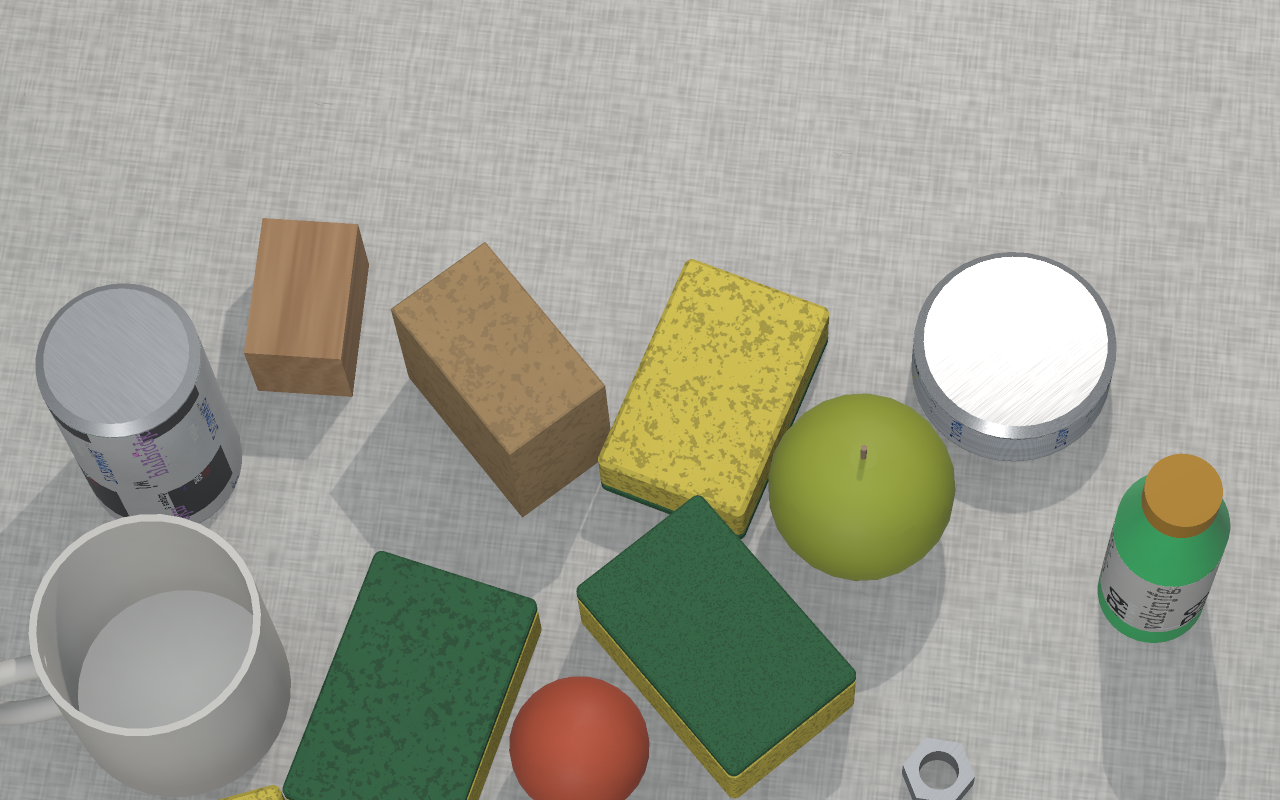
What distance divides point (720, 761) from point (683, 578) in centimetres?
7.8

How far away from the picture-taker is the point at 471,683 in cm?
140.1

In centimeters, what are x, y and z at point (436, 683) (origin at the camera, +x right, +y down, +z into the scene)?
(-8.3, 11.5, 140.1)

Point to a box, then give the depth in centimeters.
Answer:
(503, 378), 140.3 centimeters

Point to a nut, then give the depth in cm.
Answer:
(944, 754), 140.8 cm

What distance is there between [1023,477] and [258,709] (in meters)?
0.337

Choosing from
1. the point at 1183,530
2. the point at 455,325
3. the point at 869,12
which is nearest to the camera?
the point at 1183,530

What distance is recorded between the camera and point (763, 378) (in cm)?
144.7

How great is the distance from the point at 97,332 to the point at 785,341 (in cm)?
28.9

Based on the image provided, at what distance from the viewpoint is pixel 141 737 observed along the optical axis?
1.341 meters

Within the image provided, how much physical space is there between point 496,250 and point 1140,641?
0.326m

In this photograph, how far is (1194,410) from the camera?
1469 mm

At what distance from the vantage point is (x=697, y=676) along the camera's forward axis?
139.1 centimetres

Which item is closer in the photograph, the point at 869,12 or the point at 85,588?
the point at 85,588

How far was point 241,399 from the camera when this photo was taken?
1.487 metres

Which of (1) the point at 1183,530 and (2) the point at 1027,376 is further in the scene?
(2) the point at 1027,376

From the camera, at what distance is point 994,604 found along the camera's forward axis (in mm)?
1441

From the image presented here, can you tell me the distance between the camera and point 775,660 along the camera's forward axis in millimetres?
1393

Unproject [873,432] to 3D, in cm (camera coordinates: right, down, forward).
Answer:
(9.5, 1.3, 139.6)
